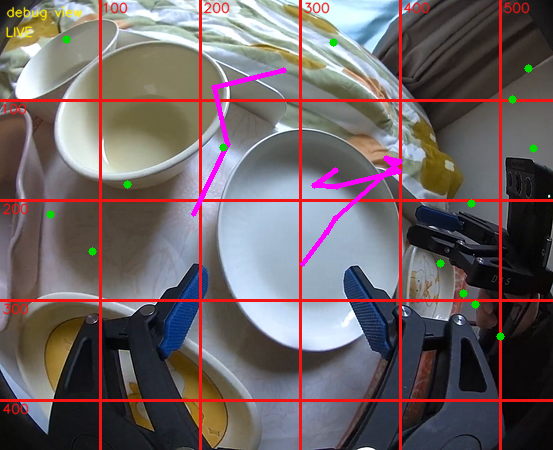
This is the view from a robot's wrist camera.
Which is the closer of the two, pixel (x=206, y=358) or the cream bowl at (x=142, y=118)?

pixel (x=206, y=358)

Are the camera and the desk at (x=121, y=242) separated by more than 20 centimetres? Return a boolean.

false

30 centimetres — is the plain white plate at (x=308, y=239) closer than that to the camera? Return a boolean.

true

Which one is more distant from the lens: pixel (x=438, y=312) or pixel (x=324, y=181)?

pixel (x=438, y=312)

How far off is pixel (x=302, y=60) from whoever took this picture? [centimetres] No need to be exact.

41

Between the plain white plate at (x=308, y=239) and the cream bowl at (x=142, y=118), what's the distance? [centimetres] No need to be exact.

17

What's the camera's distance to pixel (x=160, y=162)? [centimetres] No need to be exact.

14

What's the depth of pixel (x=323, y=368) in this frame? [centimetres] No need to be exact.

15

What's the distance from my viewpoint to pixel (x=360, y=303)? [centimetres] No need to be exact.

9

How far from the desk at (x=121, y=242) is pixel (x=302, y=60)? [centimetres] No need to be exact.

50

